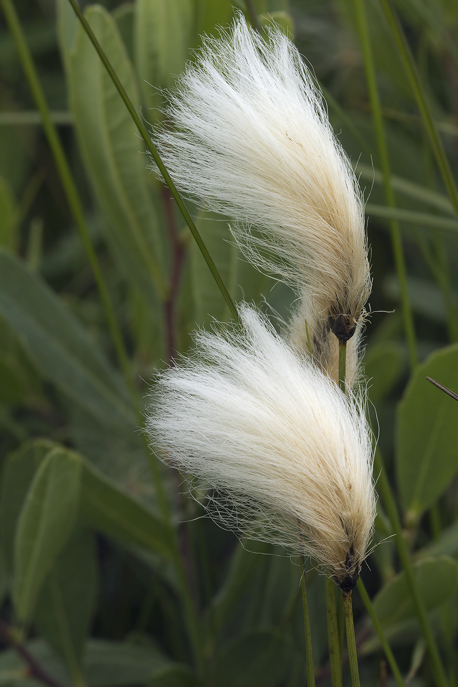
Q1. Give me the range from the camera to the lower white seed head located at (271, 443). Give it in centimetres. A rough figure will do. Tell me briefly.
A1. 11 cm, roughly.

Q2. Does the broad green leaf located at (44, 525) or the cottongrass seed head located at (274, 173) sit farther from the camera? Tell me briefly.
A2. The broad green leaf, I'd say.

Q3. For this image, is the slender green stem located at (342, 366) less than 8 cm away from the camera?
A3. No

